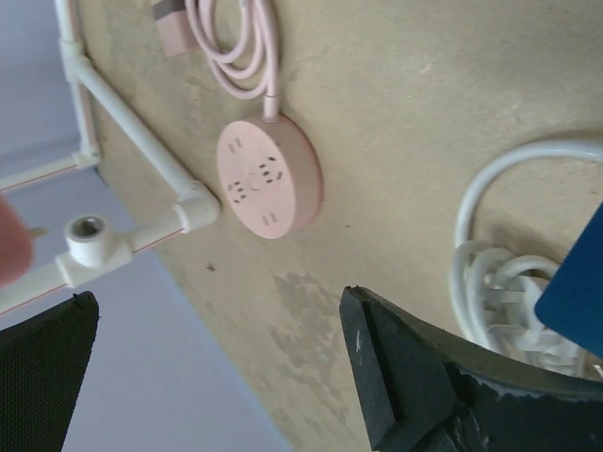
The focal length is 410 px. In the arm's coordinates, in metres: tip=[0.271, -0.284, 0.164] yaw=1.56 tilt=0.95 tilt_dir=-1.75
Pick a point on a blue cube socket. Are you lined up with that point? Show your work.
Blue cube socket: at (589, 303)
Spot straight below the gripper: (459, 169)
Gap right in the picture ≈ 0.082 m
Gap up in the picture ≈ 0.033 m (as if seen from straight overhead; perspective puts the point's pixel below the landing spot)
Picture right, in the arm's axes = (cos(yaw), sin(yaw)) = (cos(1.56), sin(1.56)) = (0.011, 1.000)
Picture up, in the arm's axes = (-sin(yaw), cos(yaw)) = (-1.000, 0.011)
Move = gap right × picture right + gap up × picture up = 0.082 × (0.011, 1.000) + 0.033 × (-1.000, 0.011) = (-0.032, 0.082) m
New position = tip + move = (0.271, -0.284) + (-0.032, 0.082) = (0.239, -0.202) m
Distance to move = √((-0.032)² + 0.082²) = 0.088 m
Lined up (within 0.02 m)? 0.088 ≥ 0.02, so no
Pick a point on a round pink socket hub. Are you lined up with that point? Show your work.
Round pink socket hub: at (269, 173)
Spot straight below the gripper: (459, 169)
Gap right in the picture ≈ -0.118 m
Gap up in the picture ≈ -0.053 m
Picture right, in the arm's axes = (cos(yaw), sin(yaw)) = (cos(1.56), sin(1.56)) = (0.011, 1.000)
Picture up, in the arm's axes = (-sin(yaw), cos(yaw)) = (-1.000, 0.011)
Move = gap right × picture right + gap up × picture up = -0.118 × (0.011, 1.000) + (-0.053) × (-1.000, 0.011) = (0.052, -0.119) m
New position = tip + move = (0.271, -0.284) + (0.052, -0.119) = (0.323, -0.403) m
Distance to move = √(0.052² + (-0.119)²) = 0.130 m
Lined up (within 0.02 m)? 0.130 ≥ 0.02, so no
